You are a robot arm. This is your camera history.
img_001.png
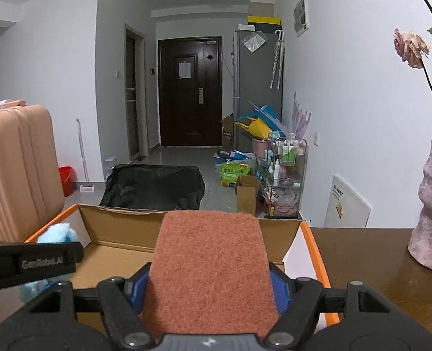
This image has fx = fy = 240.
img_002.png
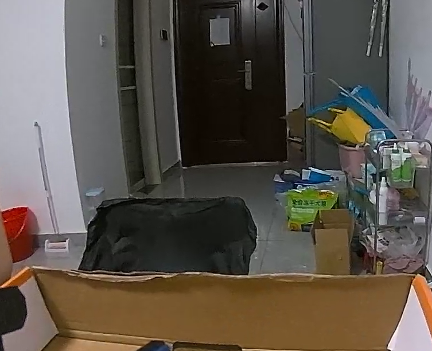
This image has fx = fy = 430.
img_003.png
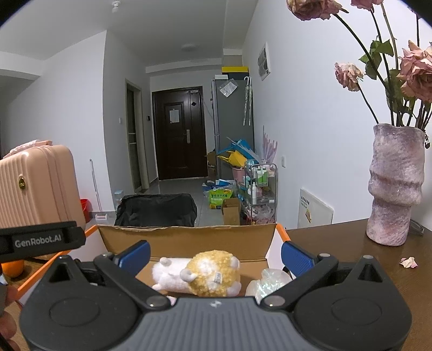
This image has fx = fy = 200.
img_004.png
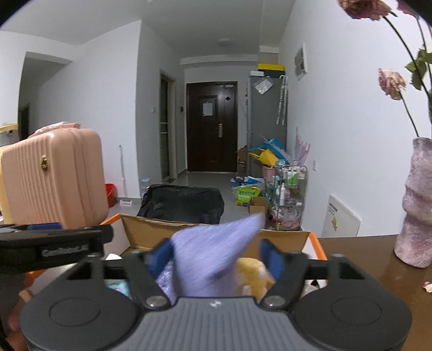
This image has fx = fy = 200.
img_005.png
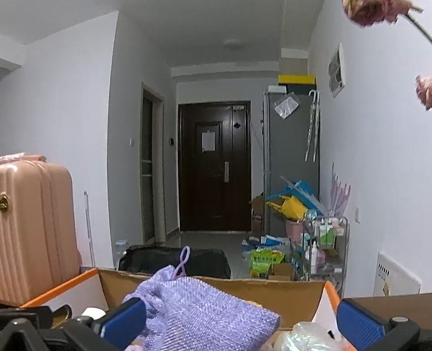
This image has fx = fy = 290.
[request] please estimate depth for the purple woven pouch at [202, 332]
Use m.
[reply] 0.16
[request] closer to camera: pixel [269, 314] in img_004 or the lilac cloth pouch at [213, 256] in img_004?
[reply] pixel [269, 314] in img_004
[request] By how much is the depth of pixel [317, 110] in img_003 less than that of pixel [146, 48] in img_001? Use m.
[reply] 2.67
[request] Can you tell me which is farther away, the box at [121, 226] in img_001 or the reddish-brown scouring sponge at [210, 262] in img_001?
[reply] box
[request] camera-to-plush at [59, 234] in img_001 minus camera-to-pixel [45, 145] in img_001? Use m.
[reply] -0.18
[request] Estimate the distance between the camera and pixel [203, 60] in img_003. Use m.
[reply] 3.65
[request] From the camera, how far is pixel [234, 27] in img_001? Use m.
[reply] 3.89
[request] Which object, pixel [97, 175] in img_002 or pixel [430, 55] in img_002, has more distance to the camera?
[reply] pixel [97, 175] in img_002
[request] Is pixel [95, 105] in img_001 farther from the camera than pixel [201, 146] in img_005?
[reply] no
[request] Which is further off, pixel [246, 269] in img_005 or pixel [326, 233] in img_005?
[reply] pixel [246, 269] in img_005
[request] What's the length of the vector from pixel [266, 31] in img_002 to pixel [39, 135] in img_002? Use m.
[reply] 2.69
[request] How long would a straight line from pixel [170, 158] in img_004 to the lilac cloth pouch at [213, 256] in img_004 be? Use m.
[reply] 3.92
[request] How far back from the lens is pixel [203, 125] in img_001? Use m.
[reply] 4.56
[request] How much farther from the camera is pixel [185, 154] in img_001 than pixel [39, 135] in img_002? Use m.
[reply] 1.57
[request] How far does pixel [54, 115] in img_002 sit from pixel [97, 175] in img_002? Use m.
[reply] 0.58
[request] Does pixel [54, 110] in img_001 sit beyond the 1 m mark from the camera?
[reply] yes
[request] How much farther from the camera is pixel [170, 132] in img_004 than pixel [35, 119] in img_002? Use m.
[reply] 1.14
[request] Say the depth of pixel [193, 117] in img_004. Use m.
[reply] 4.35
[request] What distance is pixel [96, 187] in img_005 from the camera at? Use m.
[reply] 2.63
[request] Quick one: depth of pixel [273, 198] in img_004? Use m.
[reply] 2.03
